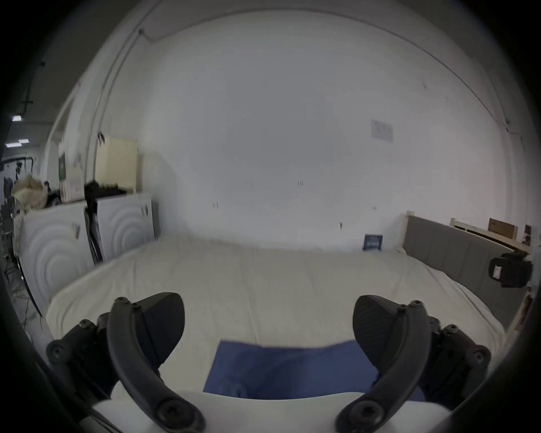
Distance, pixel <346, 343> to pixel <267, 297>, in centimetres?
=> 33 centimetres
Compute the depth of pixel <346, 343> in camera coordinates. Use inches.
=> 13 inches
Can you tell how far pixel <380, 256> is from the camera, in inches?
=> 38 inches
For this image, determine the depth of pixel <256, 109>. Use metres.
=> 1.06 metres
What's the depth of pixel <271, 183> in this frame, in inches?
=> 46 inches
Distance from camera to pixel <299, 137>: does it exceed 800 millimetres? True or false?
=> true
